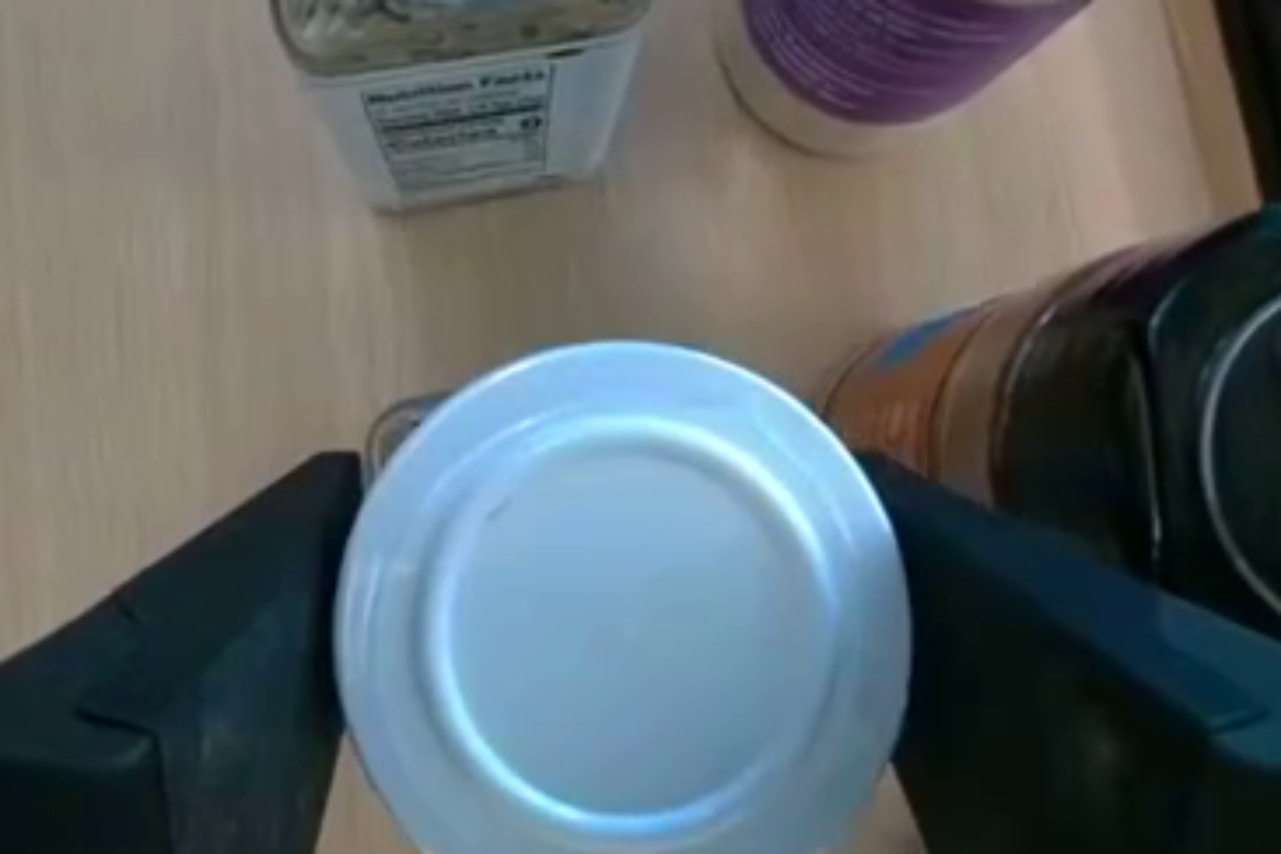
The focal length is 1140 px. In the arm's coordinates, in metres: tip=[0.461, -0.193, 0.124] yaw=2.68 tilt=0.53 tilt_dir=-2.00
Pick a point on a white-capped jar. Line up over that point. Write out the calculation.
White-capped jar: at (624, 635)
Going straight down, the gripper lands at: (606, 496)
Error right in the picture ≈ -0.001 m
Error up in the picture ≈ -0.009 m
Picture right, in the arm's axes = (cos(yaw), sin(yaw)) = (cos(2.68), sin(2.68)) = (-0.895, 0.445)
Picture up, in the arm's axes = (-sin(yaw), cos(yaw)) = (-0.445, -0.895)
Move = error right * picture right + error up * picture up = -0.001 * (-0.895, 0.445) + (-0.009) * (-0.445, -0.895) = (0.005, 0.008) m
Target = tip + move = (0.461, -0.193) + (0.005, 0.008) = (0.466, -0.185) m
Distance to move = sqrt(0.005^2 + 0.008^2) = 0.009 m
Lined up to begin with (within 0.02 m)? 0.009 < 0.02, so yes
